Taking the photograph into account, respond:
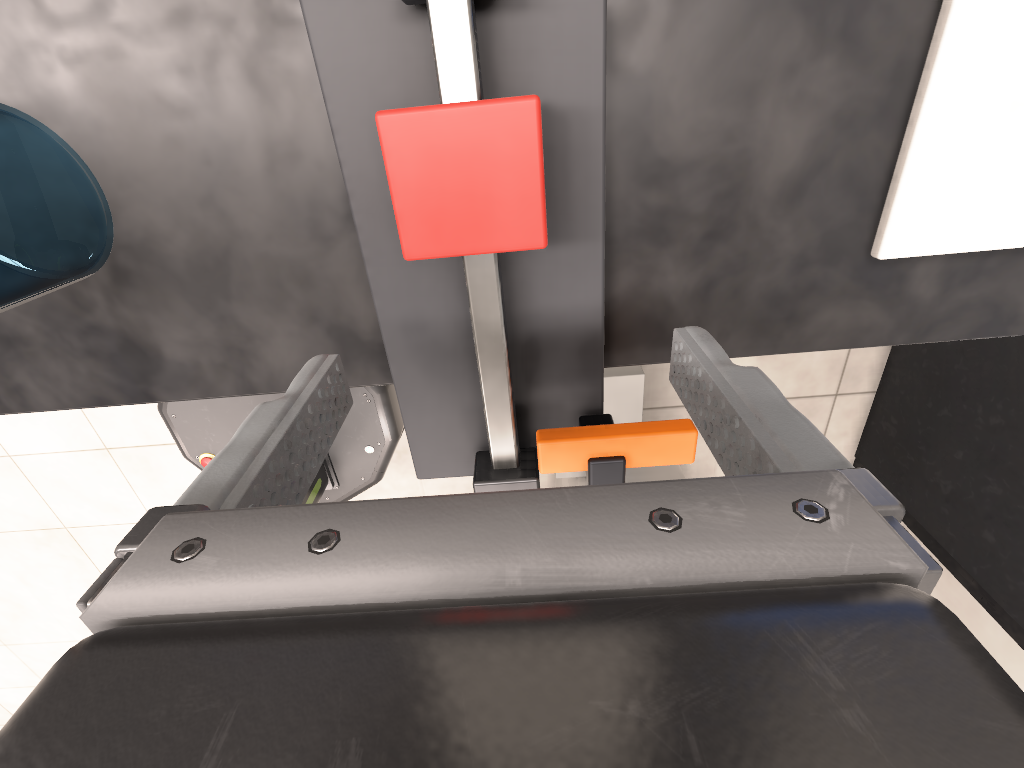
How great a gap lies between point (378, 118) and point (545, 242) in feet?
0.227

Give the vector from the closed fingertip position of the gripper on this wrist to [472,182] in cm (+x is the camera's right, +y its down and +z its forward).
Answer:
(-1.2, -6.4, 0.3)

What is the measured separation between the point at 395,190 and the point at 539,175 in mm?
51

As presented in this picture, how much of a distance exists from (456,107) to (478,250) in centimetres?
4.7

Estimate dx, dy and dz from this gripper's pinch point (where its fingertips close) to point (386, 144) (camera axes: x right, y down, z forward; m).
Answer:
(-0.041, -0.075, -0.003)

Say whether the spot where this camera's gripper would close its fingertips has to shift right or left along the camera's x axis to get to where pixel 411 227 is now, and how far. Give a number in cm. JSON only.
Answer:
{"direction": "left", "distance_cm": 3.5}

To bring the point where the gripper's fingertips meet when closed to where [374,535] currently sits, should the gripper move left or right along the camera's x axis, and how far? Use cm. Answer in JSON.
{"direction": "left", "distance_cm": 1.9}

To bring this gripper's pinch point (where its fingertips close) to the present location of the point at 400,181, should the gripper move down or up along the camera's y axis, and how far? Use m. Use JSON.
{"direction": "up", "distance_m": 0.065}

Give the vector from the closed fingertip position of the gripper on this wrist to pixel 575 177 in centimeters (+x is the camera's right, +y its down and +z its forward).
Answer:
(2.8, -8.0, 3.6)

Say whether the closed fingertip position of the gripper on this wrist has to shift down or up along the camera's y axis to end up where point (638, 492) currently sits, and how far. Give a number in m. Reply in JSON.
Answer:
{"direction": "down", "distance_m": 0.023}

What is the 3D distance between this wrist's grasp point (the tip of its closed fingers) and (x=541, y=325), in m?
0.075

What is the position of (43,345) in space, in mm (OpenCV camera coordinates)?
(-244, -20, 249)

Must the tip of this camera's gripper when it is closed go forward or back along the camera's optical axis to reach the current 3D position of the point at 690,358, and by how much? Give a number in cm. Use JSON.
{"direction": "back", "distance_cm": 2.2}

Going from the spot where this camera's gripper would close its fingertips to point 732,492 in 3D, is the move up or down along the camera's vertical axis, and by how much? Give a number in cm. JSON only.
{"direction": "down", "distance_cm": 2.3}

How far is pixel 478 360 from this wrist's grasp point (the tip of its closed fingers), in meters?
0.061

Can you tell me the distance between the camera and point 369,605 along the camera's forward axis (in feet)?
0.205

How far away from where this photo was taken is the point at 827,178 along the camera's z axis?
0.686 feet

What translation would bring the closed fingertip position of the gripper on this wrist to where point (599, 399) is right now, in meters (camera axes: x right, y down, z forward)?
(0.048, 0.014, 0.091)

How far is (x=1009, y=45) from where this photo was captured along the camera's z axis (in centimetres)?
17.9

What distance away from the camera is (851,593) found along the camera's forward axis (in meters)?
0.057
